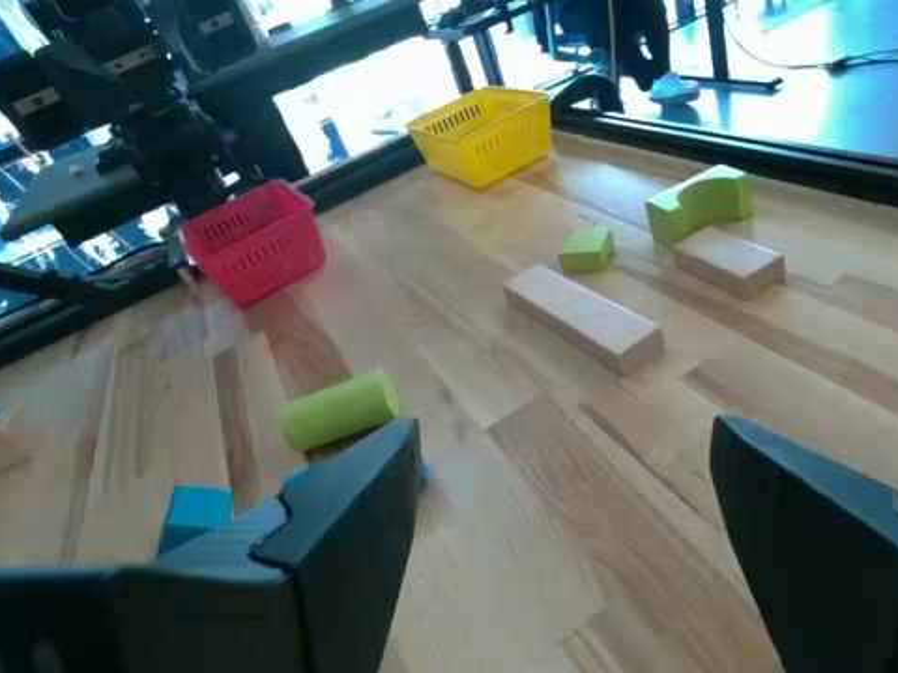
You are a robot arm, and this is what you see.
the light green cylinder lateral side - left
axial distance tip to the light green cylinder - 20.1 cm
